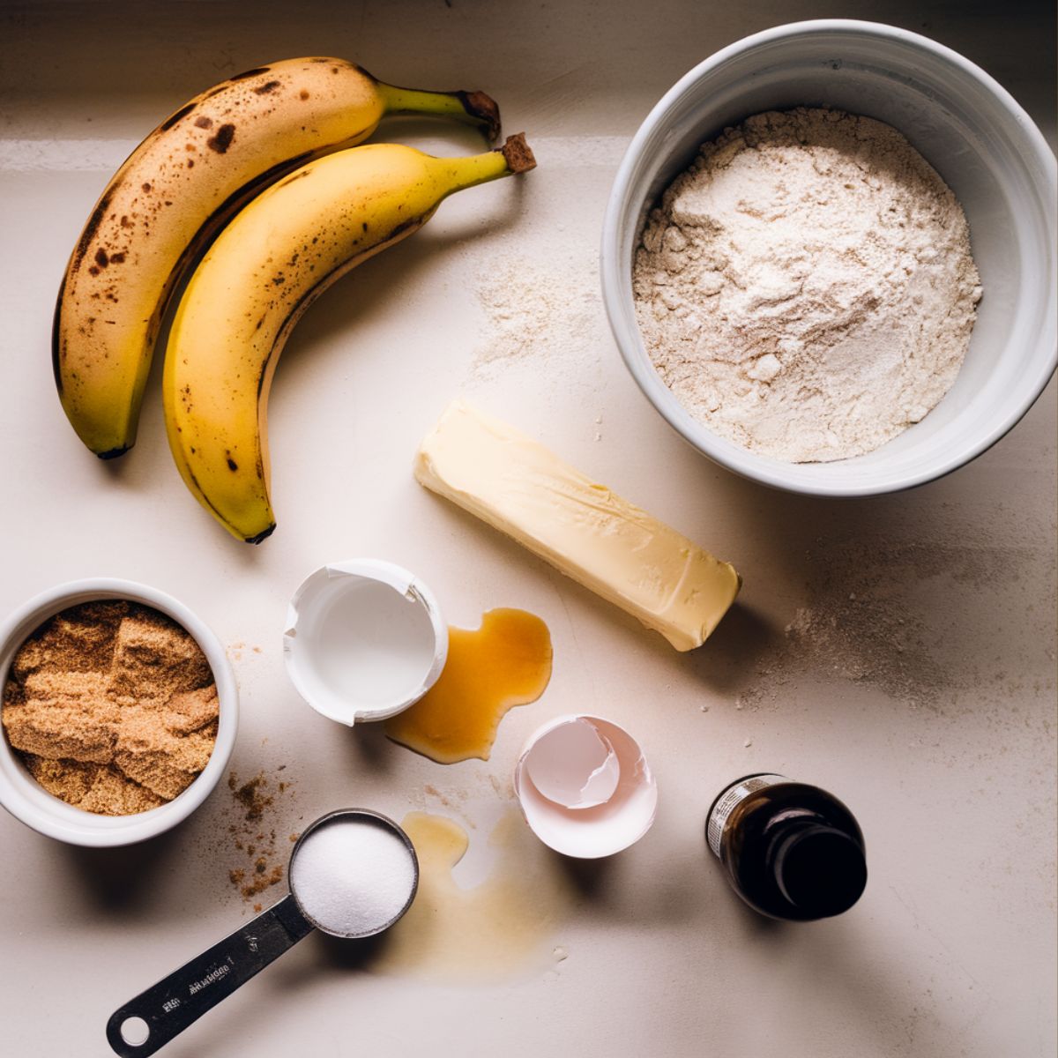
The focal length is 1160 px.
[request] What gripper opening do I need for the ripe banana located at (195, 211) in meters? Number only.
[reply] 0.036
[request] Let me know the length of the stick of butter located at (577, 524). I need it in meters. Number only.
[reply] 0.113
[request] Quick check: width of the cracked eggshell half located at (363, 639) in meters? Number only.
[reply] 0.054
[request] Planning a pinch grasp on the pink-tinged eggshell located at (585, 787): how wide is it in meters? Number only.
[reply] 0.044
